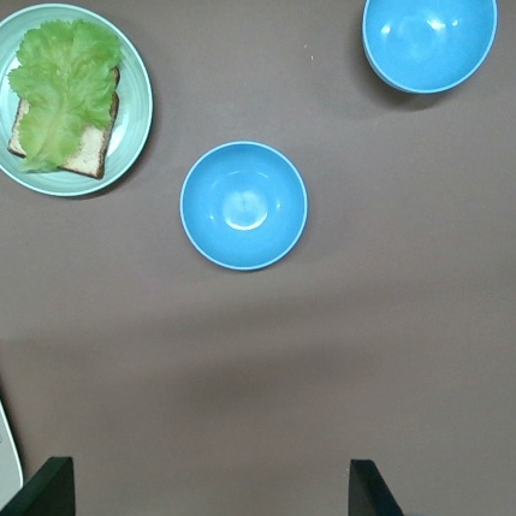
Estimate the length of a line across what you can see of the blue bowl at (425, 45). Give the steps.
True size ≈ 12.5 cm
Edges: (363, 46), (491, 46)
Size in pixels = 491 − 363 = 128 px
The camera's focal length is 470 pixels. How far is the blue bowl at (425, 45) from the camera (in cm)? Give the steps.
Distance from the camera = focal length × true size ÷ size in pixels = 470 × 12.5 ÷ 128 = 45.9 cm
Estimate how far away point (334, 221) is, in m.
0.547
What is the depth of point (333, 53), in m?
0.516
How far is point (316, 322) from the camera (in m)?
0.567
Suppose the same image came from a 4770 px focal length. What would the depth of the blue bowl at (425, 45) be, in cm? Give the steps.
Distance from the camera = focal length × true size ÷ size in pixels = 4770 × 12.5 ÷ 128 = 465.8 cm
